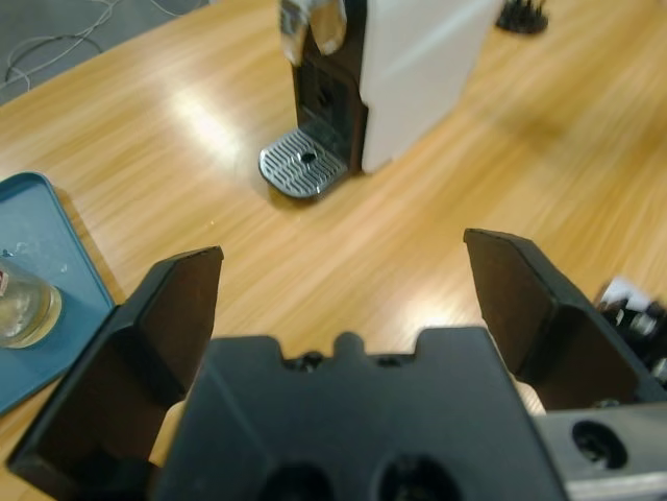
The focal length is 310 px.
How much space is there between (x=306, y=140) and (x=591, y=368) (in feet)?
1.128

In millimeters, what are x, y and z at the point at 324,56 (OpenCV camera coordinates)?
(-13, -176, 254)

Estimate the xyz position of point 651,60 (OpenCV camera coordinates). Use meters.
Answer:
(0.546, -0.369, 0.510)

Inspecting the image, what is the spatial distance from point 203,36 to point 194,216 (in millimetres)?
321

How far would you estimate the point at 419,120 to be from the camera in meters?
0.360

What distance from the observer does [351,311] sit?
300mm

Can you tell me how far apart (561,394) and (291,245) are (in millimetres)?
278

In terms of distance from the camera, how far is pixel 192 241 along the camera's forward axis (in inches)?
12.67

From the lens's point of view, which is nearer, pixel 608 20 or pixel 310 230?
pixel 310 230

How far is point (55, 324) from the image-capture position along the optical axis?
0.911ft

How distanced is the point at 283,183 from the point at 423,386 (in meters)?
0.308

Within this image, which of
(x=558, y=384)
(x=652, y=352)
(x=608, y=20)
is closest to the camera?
(x=558, y=384)

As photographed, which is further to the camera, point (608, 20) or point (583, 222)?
point (608, 20)

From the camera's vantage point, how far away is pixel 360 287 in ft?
1.020

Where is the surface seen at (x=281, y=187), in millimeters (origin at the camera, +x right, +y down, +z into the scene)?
(-62, -87, 325)

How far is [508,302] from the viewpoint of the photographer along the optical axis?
0.296ft

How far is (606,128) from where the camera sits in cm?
42.5

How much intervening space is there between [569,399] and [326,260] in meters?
0.262

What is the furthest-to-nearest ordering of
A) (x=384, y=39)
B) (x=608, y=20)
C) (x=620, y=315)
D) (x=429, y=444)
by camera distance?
(x=608, y=20), (x=620, y=315), (x=384, y=39), (x=429, y=444)

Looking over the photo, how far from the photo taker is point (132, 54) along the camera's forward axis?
0.432 metres

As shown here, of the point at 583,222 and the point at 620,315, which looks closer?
the point at 620,315

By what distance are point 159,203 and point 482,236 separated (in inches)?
13.55

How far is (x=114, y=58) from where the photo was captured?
0.427 metres
